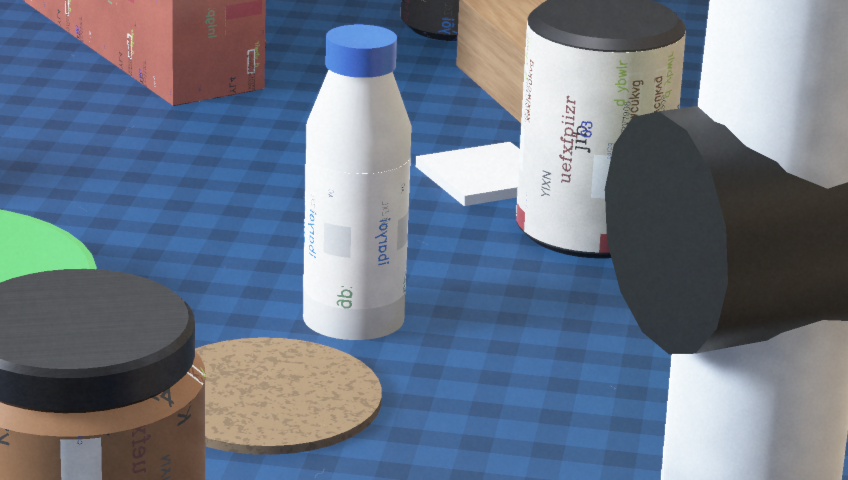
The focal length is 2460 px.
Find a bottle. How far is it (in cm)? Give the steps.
Position in the image: (357, 190)
Endpoints: (353, 339), (361, 25)
Apparent size = √((361 - 353)² + (339 - 25)²) = 314 px
Physical size ≈ 13.8 cm
Depth = focal length · physical size / apparent size = 2460 · 13.8 / 314 = 108.1 cm
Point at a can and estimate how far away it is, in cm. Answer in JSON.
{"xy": [587, 109], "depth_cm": 112.8}
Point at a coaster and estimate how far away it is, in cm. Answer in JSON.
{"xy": [284, 395], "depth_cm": 101.7}
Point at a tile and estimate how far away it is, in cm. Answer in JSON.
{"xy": [475, 172], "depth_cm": 123.8}
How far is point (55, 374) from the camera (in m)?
0.730
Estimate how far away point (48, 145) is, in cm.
126.4
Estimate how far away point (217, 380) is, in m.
1.027
